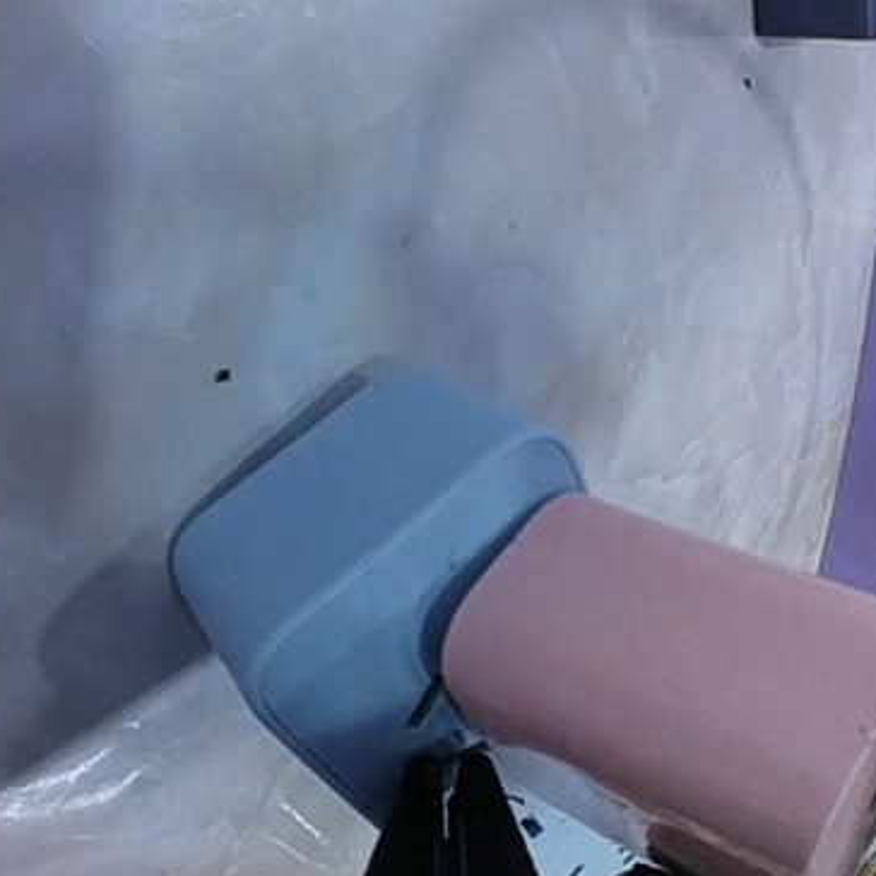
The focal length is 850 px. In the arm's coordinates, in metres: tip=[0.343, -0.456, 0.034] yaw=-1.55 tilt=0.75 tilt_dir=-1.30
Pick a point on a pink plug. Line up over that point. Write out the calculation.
Pink plug: at (696, 687)
Spot straight below the gripper: (302, 679)
Error right in the picture: about 0.004 m
Error up in the picture: about 0.028 m
Picture right, in the arm's axes = (cos(yaw), sin(yaw)) = (cos(-1.55), sin(-1.55)) = (0.021, -1.000)
Picture up, in the arm's axes = (-sin(yaw), cos(yaw)) = (1.000, 0.021)
Move = error right * picture right + error up * picture up = 0.004 * (0.021, -1.000) + 0.028 * (1.000, 0.021) = (0.028, -0.003) m
Target = tip + move = (0.343, -0.456) + (0.028, -0.003) = (0.371, -0.459) m
Length of the move = sqrt(0.028^2 + (-0.003)^2) = 0.028 m
Lined up already (within 0.02 m)? 0.028 >= 0.02, so no
